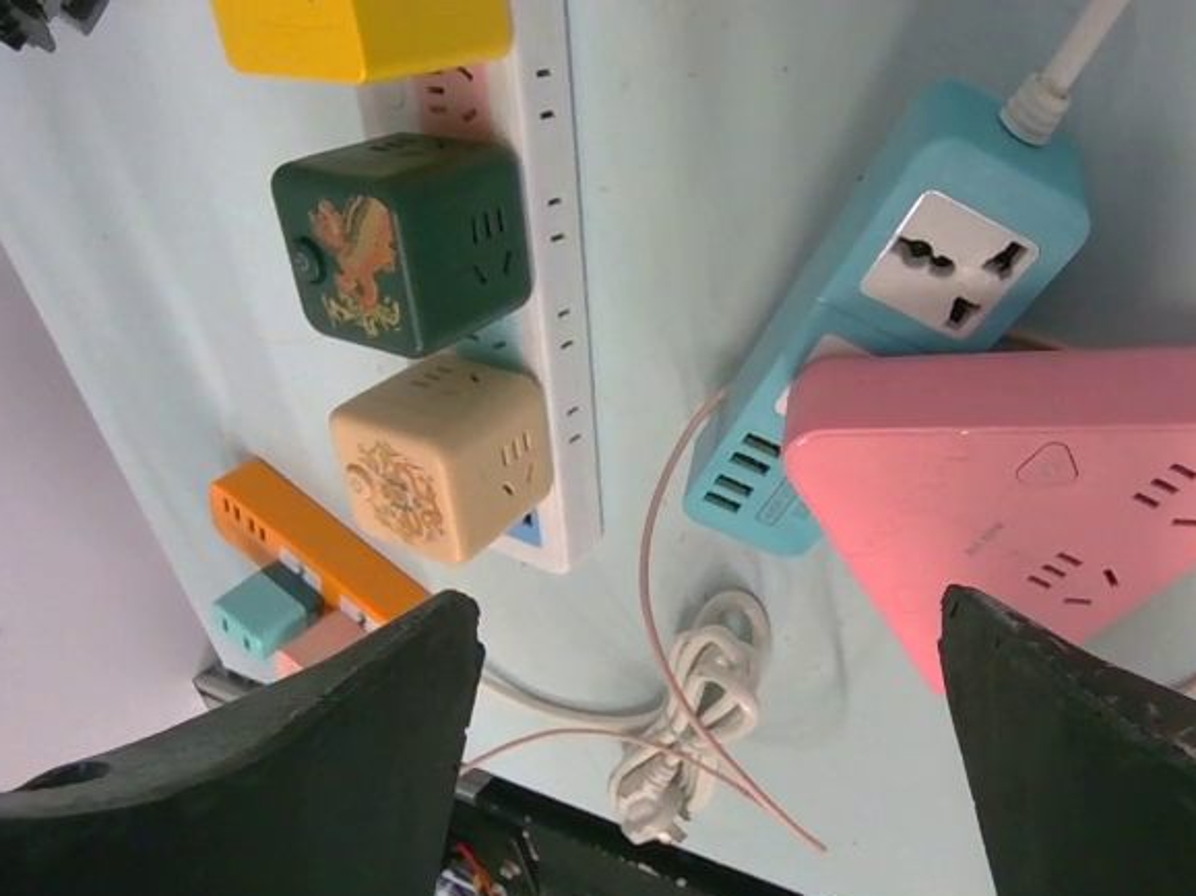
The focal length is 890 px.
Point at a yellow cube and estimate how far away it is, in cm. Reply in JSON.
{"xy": [438, 432], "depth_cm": 30.4}
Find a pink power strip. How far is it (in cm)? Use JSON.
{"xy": [1042, 475], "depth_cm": 23.0}
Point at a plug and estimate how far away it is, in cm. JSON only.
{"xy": [957, 236], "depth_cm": 21.9}
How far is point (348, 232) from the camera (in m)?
0.267
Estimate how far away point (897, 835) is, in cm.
41.0
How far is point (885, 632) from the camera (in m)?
0.353
